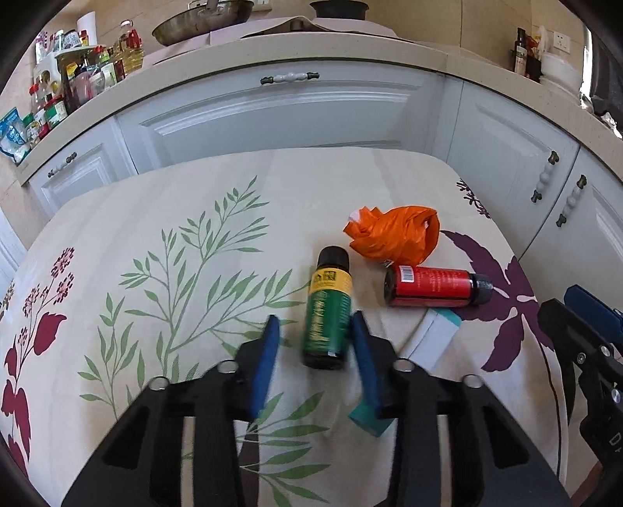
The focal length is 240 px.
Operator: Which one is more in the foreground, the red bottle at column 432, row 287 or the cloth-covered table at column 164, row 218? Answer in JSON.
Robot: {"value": "red bottle"}
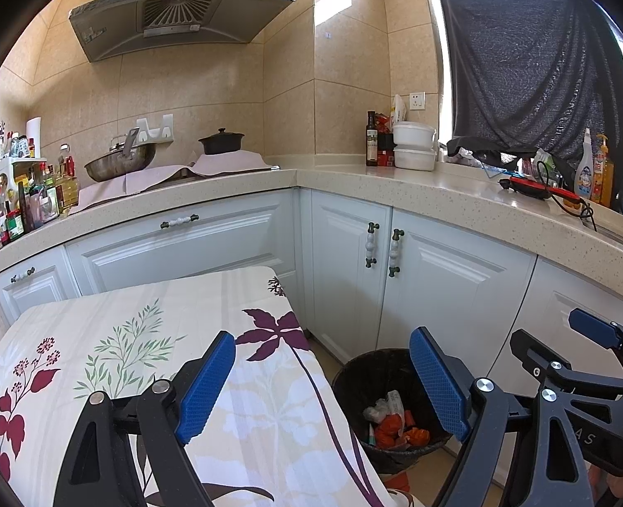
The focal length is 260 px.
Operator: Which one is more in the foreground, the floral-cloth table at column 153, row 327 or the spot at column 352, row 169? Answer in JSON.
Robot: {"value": "floral-cloth table at column 153, row 327"}
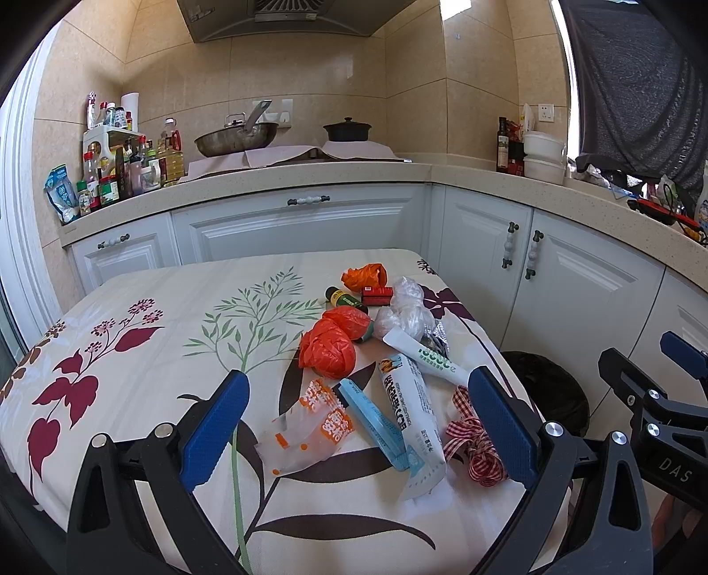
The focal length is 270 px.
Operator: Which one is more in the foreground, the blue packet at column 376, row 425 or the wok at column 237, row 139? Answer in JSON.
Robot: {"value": "blue packet"}
